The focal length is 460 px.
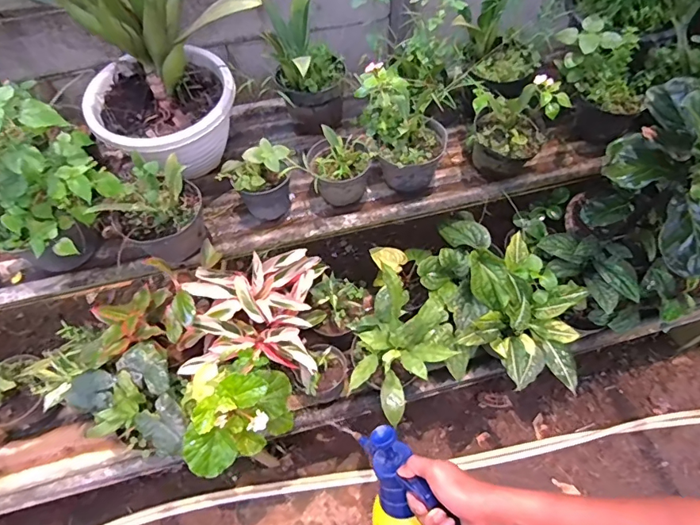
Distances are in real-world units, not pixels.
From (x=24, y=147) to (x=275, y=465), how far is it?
44.49 inches

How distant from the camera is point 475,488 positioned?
510 millimetres

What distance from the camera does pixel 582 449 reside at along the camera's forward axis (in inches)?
57.23

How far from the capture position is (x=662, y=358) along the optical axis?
5.205ft

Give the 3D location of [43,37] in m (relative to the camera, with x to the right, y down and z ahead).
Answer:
(-0.955, -0.702, 1.477)

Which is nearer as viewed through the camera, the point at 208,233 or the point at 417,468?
the point at 417,468

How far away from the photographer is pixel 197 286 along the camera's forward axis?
110.3 cm

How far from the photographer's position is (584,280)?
1.080 metres

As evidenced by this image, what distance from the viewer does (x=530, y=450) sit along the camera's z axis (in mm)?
1480

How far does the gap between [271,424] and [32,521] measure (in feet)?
3.529

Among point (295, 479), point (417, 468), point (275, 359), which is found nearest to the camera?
point (417, 468)

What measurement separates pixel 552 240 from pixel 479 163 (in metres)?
0.264

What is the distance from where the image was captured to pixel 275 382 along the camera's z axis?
943mm

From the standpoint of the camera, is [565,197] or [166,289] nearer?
[166,289]

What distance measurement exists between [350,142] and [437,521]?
0.833 meters

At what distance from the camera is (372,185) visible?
3.851 feet

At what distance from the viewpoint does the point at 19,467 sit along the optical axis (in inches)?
45.35

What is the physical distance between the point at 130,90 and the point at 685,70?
138.4 centimetres

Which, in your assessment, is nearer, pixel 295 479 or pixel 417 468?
pixel 417 468

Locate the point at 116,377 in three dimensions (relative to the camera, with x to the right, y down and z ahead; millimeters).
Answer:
(-484, 239, 977)

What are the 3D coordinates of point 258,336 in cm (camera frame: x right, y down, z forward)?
(-22.0, 18.0, 111.7)

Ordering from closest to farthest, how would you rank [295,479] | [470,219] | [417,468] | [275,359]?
[417,468], [275,359], [470,219], [295,479]

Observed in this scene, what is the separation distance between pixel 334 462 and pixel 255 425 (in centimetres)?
75.1
